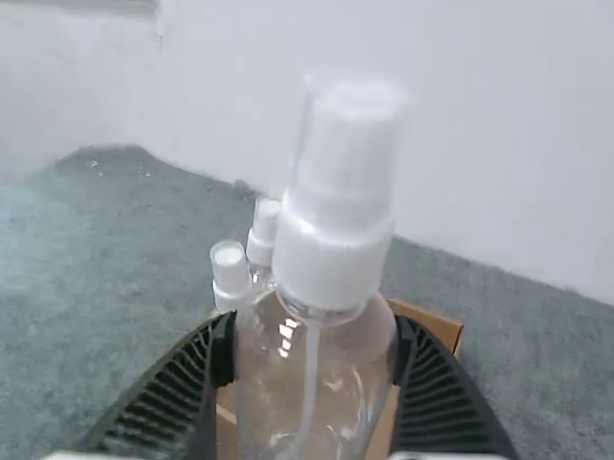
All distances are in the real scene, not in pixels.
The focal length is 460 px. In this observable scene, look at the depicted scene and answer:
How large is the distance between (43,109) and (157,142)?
30.6 centimetres

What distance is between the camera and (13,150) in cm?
104.2

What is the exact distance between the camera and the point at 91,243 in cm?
55.1

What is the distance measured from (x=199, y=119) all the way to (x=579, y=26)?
1.735 ft

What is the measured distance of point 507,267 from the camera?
58.4cm

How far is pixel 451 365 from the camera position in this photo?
103 millimetres

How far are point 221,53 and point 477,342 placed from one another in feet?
1.720

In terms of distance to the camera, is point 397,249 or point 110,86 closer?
point 397,249

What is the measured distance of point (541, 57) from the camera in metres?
0.465

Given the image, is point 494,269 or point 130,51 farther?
point 130,51

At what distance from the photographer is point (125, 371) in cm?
39.9

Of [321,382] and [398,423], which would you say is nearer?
[398,423]

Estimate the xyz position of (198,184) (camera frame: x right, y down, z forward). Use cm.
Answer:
(-17.0, -7.0, 71.6)

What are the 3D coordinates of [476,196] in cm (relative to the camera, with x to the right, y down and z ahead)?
(20.8, -4.2, 56.0)

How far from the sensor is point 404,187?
601 mm

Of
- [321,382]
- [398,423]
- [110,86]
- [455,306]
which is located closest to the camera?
[398,423]

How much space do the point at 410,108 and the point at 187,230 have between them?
0.319m

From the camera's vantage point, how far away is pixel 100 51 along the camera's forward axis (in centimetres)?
78.8

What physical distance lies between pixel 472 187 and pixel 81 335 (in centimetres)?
45.8

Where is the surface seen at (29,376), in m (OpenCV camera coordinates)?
(-0.234, 0.124, 0.387)

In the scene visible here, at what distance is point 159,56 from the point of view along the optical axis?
2.408 ft

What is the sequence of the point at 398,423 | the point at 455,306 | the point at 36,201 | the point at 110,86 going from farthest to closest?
the point at 110,86
the point at 36,201
the point at 455,306
the point at 398,423

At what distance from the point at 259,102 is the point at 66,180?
0.312m
